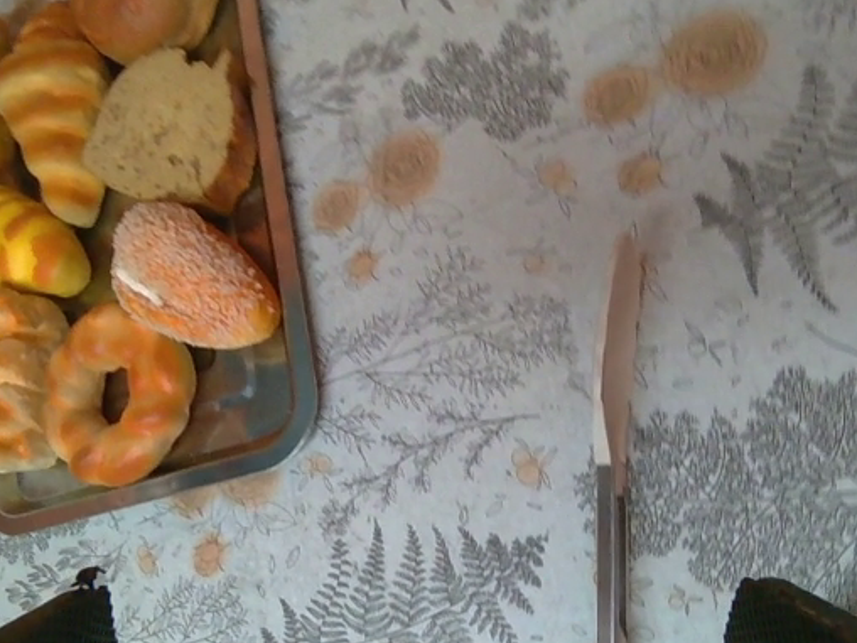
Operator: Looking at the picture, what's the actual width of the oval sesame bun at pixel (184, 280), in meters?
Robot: Around 0.06 m, I'd say.
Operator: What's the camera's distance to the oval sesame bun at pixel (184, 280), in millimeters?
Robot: I'd say 318 mm.
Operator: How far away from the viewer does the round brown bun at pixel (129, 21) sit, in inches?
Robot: It's about 15 in away.
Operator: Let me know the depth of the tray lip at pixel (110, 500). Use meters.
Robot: Its depth is about 0.37 m.
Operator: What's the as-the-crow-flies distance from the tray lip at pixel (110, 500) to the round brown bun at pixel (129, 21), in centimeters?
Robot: It's about 27 cm.
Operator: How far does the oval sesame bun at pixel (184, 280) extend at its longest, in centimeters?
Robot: I'd guess 10 cm.
